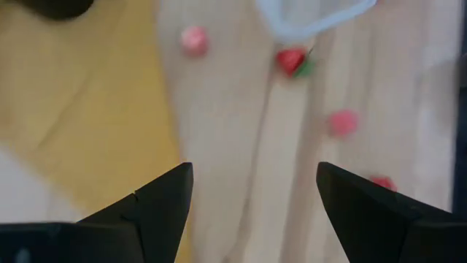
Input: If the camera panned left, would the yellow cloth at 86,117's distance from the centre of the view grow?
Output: No
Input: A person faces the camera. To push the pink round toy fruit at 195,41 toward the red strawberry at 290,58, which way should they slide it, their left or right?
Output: Left
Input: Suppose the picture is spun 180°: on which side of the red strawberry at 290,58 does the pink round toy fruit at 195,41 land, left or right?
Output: Right
